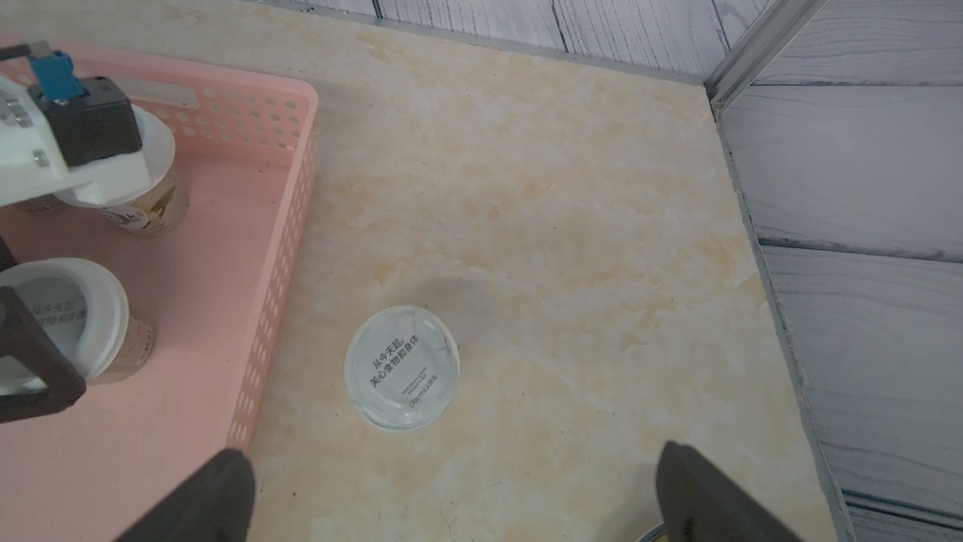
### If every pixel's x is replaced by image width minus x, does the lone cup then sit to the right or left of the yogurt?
left

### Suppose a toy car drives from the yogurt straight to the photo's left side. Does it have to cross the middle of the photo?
no

